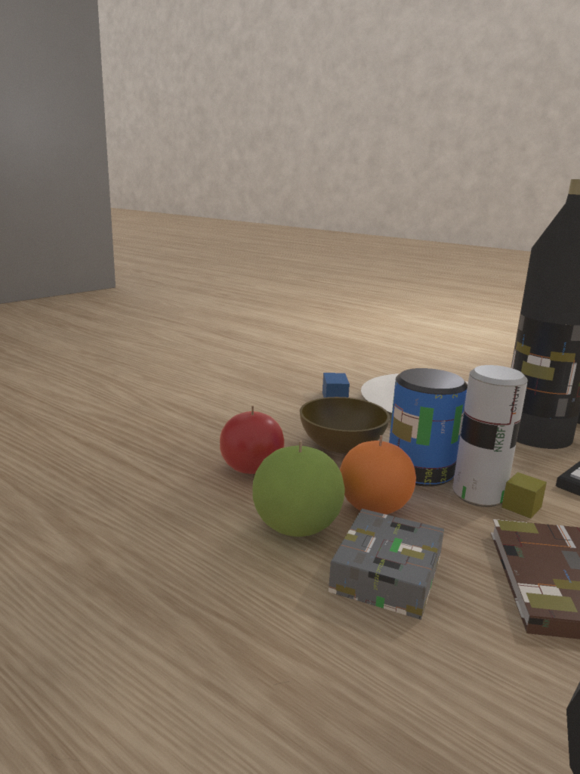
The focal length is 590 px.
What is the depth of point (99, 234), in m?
1.506
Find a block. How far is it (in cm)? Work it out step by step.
Location: (524, 494)
Edges: (505, 488), (542, 501)
Size in the image = √((542 − 505)² + (501 − 488)²) = 39 px
True size ≈ 3.9 cm
Depth = focal length × true size ÷ size in the image = 590 × 3.9 ÷ 39 = 59.0 cm
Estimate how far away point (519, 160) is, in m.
2.754
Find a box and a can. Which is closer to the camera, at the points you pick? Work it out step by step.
Box: pixel (387, 562), depth ≈ 45.1 cm
Can: pixel (488, 434), depth ≈ 56.1 cm
Comparison: 45.1 < 56.1
Closer to the camera: box
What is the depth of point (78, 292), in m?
1.510
